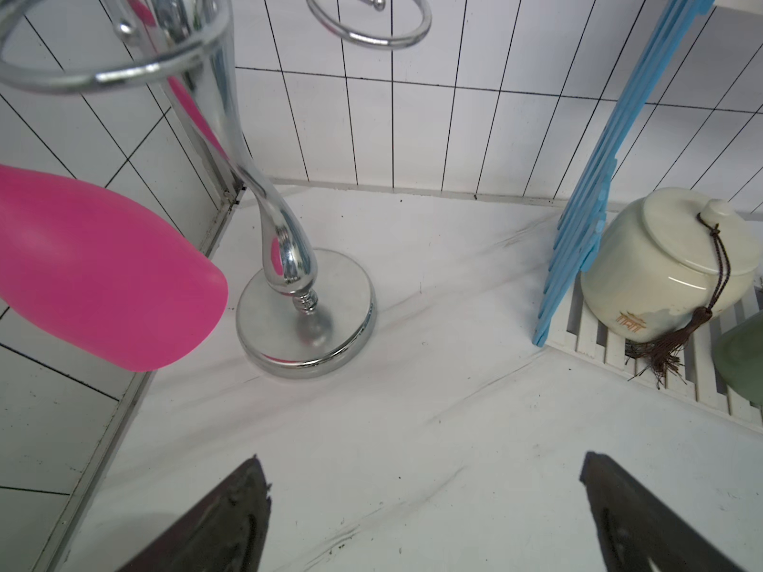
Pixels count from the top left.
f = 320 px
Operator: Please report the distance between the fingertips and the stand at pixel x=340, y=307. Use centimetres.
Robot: 26.0
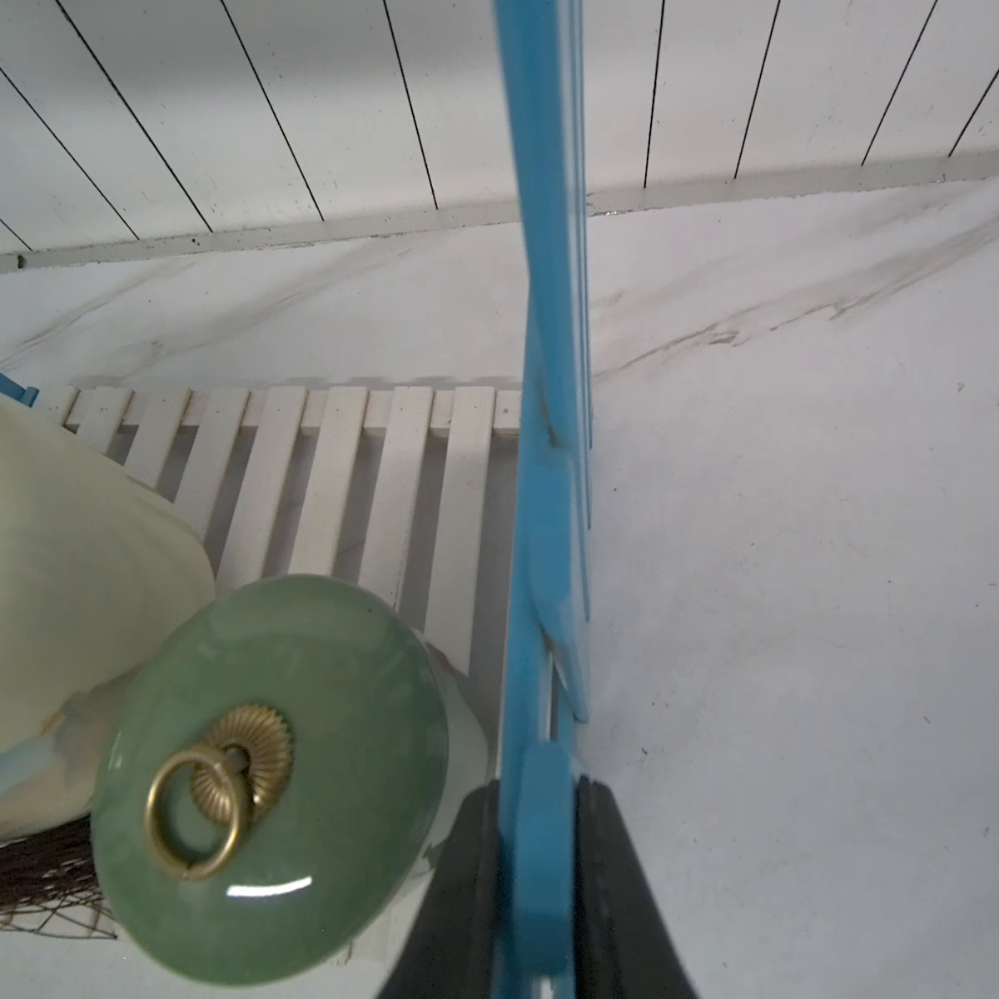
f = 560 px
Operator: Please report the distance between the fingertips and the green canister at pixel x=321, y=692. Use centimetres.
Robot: 5.5
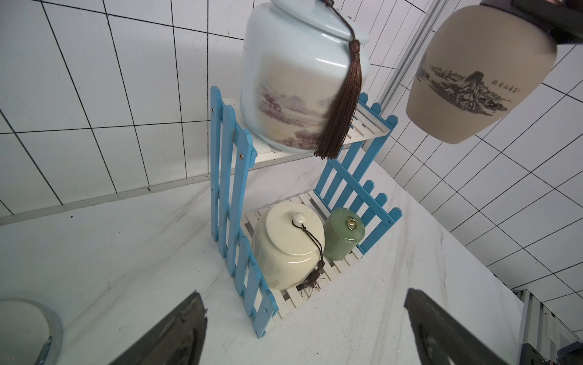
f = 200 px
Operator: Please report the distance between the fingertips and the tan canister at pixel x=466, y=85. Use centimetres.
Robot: 24.4
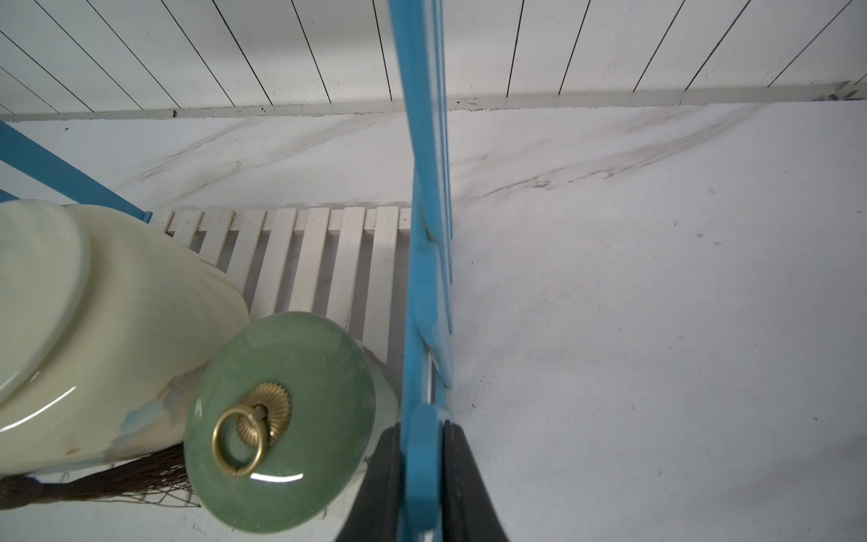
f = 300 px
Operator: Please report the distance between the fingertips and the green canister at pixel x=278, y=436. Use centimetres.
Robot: 5.5
